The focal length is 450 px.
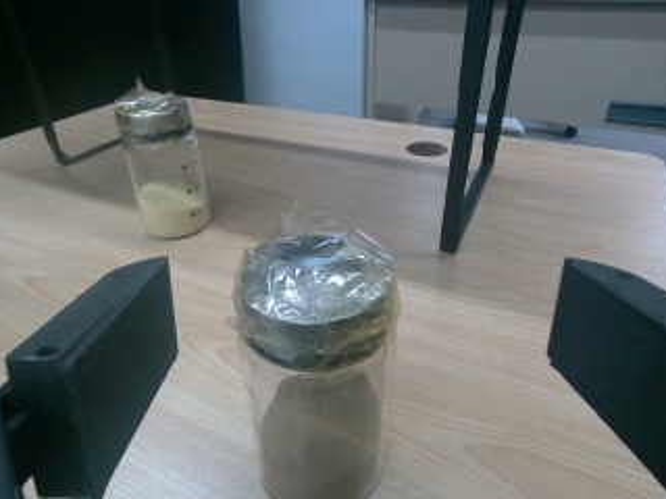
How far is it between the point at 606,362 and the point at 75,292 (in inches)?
16.02

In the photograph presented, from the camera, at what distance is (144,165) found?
1.390 feet

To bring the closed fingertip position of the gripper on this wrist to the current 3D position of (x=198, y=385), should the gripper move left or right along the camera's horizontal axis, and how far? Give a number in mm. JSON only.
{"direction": "left", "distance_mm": 95}

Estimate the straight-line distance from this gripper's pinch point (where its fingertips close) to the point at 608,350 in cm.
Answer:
5.4

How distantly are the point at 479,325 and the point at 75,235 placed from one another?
0.406m

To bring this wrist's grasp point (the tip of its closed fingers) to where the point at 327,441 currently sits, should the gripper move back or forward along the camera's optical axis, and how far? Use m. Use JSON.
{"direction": "forward", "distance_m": 0.079}

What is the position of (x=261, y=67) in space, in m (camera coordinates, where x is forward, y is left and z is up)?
(1.985, 0.316, 0.801)

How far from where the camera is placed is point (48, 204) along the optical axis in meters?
0.533

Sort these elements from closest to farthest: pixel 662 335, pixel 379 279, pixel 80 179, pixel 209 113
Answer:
pixel 662 335
pixel 379 279
pixel 80 179
pixel 209 113

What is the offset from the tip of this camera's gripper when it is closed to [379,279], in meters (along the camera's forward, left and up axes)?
(0.053, -0.011, -0.004)

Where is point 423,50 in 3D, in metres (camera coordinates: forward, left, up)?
(1.675, -0.333, 0.733)

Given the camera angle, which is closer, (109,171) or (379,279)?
(379,279)

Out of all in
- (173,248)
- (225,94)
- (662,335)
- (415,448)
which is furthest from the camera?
(225,94)

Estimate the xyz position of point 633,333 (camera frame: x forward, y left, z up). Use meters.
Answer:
(0.082, -0.054, -0.015)

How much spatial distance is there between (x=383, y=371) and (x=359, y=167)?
45.6cm

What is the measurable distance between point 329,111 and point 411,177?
1.468 metres

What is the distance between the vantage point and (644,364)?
8.0 centimetres

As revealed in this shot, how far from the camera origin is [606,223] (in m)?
0.464

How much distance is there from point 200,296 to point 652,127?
5.302 feet

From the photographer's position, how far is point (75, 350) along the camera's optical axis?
62 mm

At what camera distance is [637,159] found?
60.7cm

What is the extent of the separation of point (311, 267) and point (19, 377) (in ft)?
0.366

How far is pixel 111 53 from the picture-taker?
1246 millimetres

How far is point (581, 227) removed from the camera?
18.12 inches

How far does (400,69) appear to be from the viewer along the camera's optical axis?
1.757 metres

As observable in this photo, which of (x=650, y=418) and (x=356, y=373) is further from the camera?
(x=356, y=373)

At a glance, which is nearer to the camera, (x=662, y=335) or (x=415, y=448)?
(x=662, y=335)
